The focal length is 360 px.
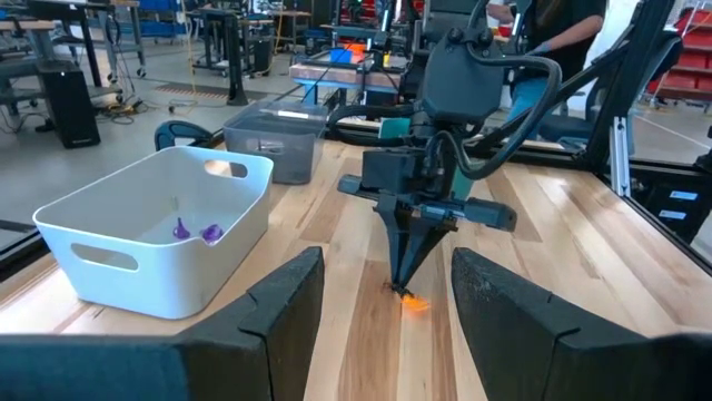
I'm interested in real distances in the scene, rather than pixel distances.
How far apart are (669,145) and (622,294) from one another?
13.300ft

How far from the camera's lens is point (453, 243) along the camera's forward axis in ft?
1.47

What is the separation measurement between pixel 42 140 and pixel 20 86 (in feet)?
2.72

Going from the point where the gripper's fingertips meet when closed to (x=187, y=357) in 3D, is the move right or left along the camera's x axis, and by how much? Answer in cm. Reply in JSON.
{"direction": "left", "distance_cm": 2.7}

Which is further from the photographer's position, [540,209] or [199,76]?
[199,76]

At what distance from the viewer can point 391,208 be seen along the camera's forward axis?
347 millimetres

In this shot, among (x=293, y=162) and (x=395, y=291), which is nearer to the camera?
(x=395, y=291)

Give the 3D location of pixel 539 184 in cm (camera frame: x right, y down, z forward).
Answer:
(32.1, -3.4, 63.7)

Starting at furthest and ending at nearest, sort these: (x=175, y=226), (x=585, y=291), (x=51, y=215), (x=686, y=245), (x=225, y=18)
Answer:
(x=225, y=18) → (x=686, y=245) → (x=175, y=226) → (x=585, y=291) → (x=51, y=215)

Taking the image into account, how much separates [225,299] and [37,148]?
139.44 inches

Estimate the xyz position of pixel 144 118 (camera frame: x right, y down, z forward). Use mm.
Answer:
(-2233, -885, 3725)

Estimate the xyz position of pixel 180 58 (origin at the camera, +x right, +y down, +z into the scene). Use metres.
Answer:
(-2.781, -2.270, 5.597)

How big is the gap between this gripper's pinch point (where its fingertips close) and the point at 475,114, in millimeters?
205

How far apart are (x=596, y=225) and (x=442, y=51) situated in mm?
394

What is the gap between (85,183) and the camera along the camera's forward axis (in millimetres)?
2391

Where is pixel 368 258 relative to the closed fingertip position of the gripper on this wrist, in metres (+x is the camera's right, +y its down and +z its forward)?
(0.002, 0.043, 0.296)

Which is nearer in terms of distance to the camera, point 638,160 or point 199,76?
point 638,160

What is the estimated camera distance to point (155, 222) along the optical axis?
419 millimetres

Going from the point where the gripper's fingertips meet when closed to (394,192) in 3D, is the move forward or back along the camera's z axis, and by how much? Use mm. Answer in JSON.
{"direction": "forward", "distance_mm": 201}

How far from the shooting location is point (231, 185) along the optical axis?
446mm

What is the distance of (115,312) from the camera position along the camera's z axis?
0.31m

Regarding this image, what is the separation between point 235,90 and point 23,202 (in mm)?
2624

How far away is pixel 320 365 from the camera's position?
0.915ft

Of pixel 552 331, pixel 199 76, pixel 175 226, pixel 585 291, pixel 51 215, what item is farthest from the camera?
pixel 199 76

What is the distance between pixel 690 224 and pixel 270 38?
190.75 inches

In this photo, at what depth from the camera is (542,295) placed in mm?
74

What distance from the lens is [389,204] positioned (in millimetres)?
347
